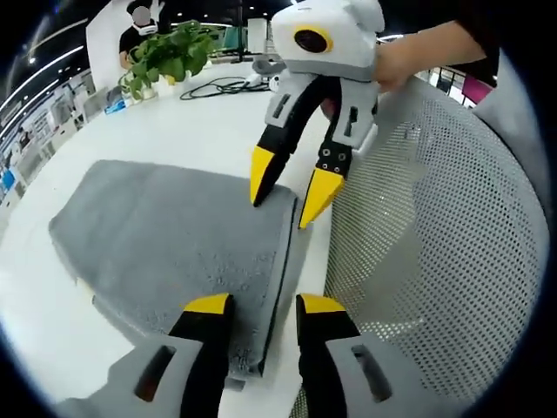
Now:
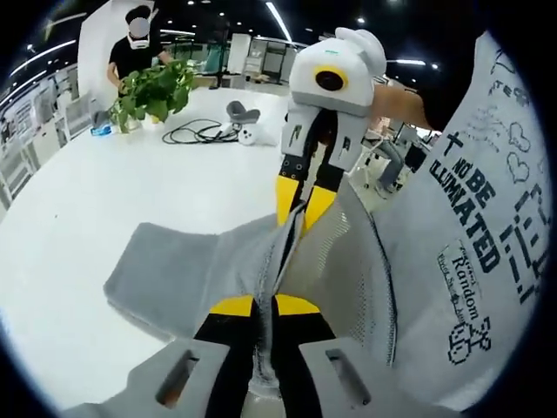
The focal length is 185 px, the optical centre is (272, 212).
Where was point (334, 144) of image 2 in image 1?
moved
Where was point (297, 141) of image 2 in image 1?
moved
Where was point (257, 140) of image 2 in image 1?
hidden
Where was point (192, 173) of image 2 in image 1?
[214, 116]
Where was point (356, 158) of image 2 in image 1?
moved
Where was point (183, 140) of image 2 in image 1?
[204, 94]
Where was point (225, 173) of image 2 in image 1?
[256, 113]
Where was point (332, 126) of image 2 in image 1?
moved
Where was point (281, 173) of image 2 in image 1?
moved
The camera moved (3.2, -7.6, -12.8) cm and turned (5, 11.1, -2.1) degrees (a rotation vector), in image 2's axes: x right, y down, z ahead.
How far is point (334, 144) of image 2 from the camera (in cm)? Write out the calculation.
Same point in image 1: it moved, so can't triangulate
Depth by eye ≈ 15.8 cm
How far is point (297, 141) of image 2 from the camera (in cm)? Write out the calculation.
Same point in image 1: it moved, so can't triangulate
Depth by eye ≈ 16.5 cm
